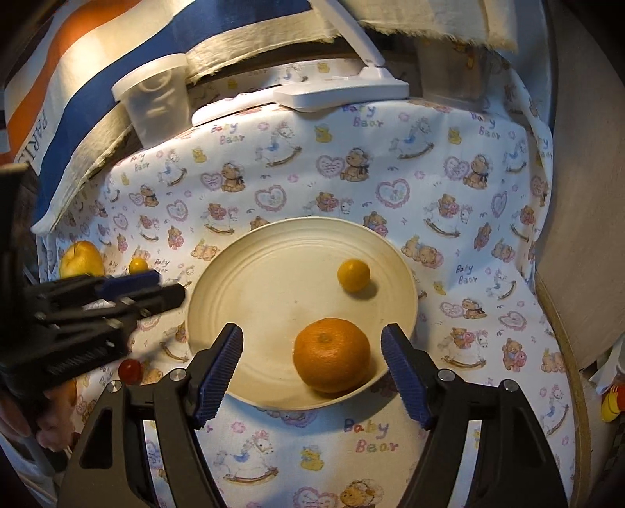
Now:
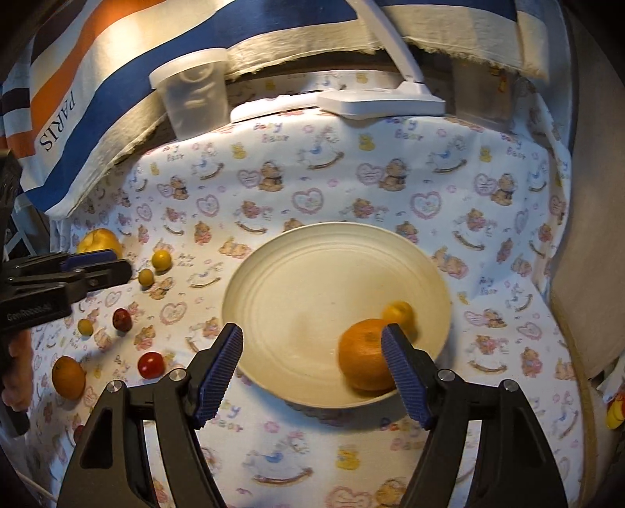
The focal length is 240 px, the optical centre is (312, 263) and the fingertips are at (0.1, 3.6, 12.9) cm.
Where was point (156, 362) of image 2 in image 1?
[133, 368]
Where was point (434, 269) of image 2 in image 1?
[401, 261]
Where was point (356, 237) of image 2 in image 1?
[322, 232]
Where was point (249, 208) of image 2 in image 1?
[216, 210]
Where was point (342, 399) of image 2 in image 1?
[305, 400]
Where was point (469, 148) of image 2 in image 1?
[436, 131]
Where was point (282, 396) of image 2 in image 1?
[247, 397]
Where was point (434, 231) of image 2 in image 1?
[404, 220]
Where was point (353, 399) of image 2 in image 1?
[315, 400]
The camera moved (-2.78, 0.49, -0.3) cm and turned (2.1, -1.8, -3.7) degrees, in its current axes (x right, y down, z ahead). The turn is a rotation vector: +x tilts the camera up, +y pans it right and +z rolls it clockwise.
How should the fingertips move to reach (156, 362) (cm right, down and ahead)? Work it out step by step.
Same point in image 1: (133, 368)
Lens distortion: too large to triangulate
Depth ≈ 16.3 cm
Right of the camera ≈ -13.6 cm
Down from the camera ≈ 8.5 cm
Offset = (right, down, depth) - fingertips = (-13.6, 8.5, 16.3) - (0.1, 3.6, 12.9) = (-13.7, 4.9, 3.4) cm
Between the fingers? no
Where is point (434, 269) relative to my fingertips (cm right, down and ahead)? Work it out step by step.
Same point in image 1: (401, 261)
Lens distortion: too large to triangulate
Depth ≈ 19.9 cm
Right of the camera ≈ 11.1 cm
Down from the camera ≈ 0.5 cm
Offset = (right, down, depth) - fingertips = (11.1, 0.5, 19.9) - (0.1, 3.6, 12.9) = (11.0, -3.1, 7.0) cm
Between the fingers? no
